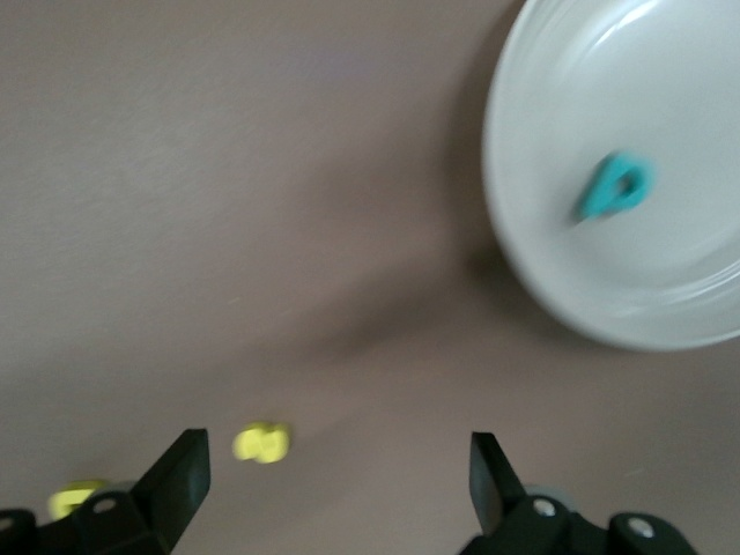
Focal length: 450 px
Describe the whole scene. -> A plain, brownish-grey surface is seen from above, with a pale dish partly in view at the upper right holding a small item. Two dark gripper fingers reach in from the bottom edge, and small yellow pieces lie near the left one. The picture is slightly blurry, with soft shadows across the surface.
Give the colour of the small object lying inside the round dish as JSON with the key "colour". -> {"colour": "teal"}
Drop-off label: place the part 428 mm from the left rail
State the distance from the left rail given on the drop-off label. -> 428 mm
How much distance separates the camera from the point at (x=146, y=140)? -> 8.0 in
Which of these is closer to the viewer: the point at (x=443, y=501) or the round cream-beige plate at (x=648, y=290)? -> The round cream-beige plate at (x=648, y=290)
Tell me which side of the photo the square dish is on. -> The dish is round, not square, and it is on the right side of the photo.
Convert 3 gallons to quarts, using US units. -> 3 US gallons is 12 quarts.
